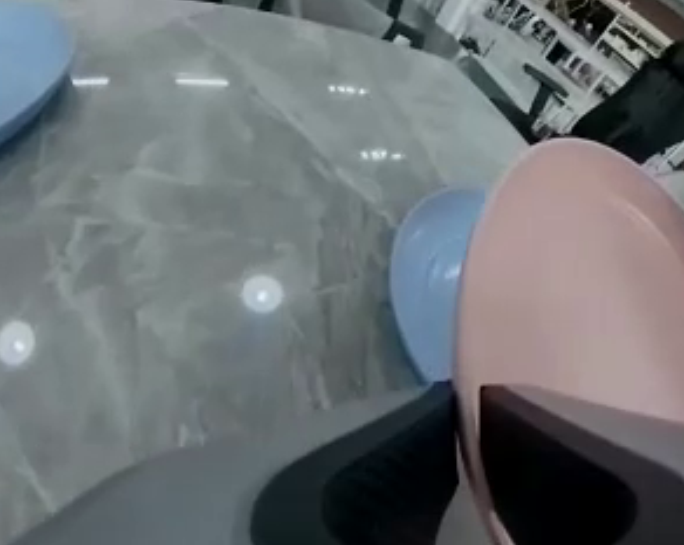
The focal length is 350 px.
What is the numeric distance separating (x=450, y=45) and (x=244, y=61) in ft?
10.84

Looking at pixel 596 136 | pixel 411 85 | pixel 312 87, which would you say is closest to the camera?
pixel 312 87

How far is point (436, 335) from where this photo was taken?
0.792 ft

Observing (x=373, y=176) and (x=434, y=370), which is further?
(x=373, y=176)

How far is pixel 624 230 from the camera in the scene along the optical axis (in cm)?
14.1

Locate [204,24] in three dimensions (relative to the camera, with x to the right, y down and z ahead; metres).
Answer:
(-0.195, -0.298, 0.397)

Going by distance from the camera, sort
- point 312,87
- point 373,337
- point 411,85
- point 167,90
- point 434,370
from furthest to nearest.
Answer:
1. point 411,85
2. point 312,87
3. point 167,90
4. point 373,337
5. point 434,370

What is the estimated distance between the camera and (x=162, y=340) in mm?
216

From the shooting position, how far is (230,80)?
354 mm

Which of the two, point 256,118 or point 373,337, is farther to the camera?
point 256,118

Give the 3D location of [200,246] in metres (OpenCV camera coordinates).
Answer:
(-0.098, -0.016, 0.253)

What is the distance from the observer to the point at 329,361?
0.771 feet

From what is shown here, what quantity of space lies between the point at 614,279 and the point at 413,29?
108.4 centimetres

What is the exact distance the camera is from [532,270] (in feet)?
0.42

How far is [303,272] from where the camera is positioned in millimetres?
264

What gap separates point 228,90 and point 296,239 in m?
0.19

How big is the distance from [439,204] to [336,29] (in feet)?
1.31

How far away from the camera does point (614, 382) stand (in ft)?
0.41

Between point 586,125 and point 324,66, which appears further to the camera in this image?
point 586,125

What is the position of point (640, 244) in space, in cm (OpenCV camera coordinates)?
(15.4, -1.0, 14.1)

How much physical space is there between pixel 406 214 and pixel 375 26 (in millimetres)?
884

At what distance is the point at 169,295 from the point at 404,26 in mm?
1059

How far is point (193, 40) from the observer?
1.224ft
